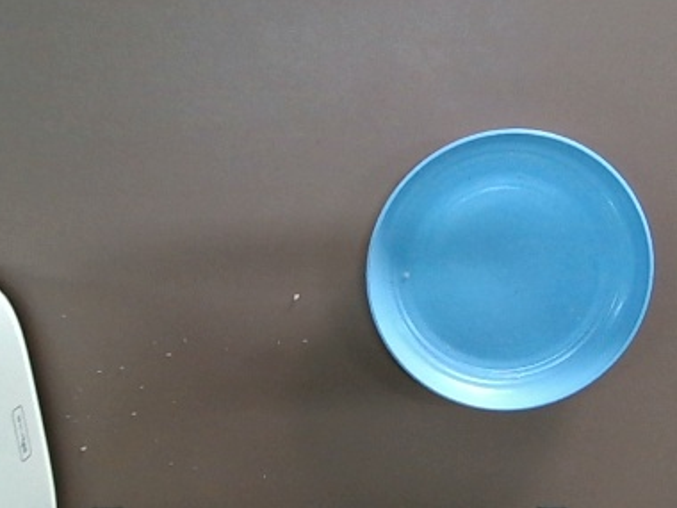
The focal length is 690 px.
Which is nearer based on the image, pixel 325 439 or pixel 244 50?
pixel 244 50

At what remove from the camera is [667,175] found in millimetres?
477

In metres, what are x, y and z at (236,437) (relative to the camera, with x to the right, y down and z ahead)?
(-0.076, 0.138, 0.520)

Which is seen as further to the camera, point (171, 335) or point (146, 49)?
point (171, 335)

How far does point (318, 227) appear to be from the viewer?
0.491m

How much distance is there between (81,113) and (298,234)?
0.169m

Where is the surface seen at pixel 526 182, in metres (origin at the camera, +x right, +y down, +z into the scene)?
(0.131, -0.050, 0.474)

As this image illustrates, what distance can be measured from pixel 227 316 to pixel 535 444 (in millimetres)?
251

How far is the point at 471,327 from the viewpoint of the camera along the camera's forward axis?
0.494 m

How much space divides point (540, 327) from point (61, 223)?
0.348 meters

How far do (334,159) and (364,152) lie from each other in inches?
0.85

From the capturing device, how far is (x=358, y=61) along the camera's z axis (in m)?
0.470

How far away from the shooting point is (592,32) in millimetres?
462

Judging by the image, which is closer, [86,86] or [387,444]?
[86,86]

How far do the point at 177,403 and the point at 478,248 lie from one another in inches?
9.78

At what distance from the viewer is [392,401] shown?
0.512 metres

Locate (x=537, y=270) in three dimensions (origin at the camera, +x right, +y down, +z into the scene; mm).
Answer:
(142, 12, 486)

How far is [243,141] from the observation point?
48.2 cm

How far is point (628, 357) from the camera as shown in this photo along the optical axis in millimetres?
501

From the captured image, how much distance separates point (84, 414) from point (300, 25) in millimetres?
321

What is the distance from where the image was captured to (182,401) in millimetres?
516
